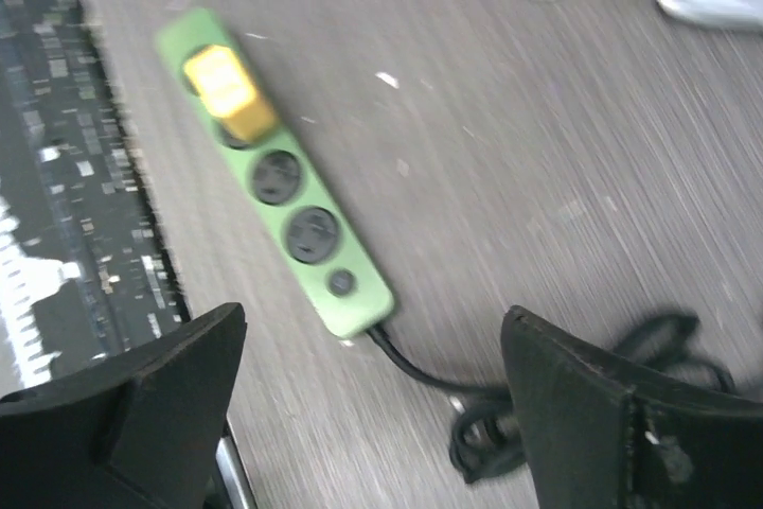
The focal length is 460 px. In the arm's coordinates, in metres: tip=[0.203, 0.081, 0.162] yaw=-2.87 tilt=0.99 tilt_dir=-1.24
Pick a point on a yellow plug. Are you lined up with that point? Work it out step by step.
Yellow plug: pixel (235, 103)
Spot straight below the gripper: (391, 314)
Error right in the image ≈ -0.082 m
Error up in the image ≈ 0.114 m
Image right, in the arm's axes = (cos(yaw), sin(yaw)) = (cos(-2.87), sin(-2.87)) = (-0.963, -0.268)
Image up, in the arm's axes = (-sin(yaw), cos(yaw)) = (0.268, -0.963)
Move = error right × image right + error up × image up = -0.082 × (-0.963, -0.268) + 0.114 × (0.268, -0.963) = (0.110, -0.088) m
Target = tip + move = (0.203, 0.081) + (0.110, -0.088) = (0.313, -0.007) m
Distance to move = √(0.110² + (-0.088)²) = 0.141 m
Lined up (within 0.02 m)? 0.141 ≥ 0.02, so no
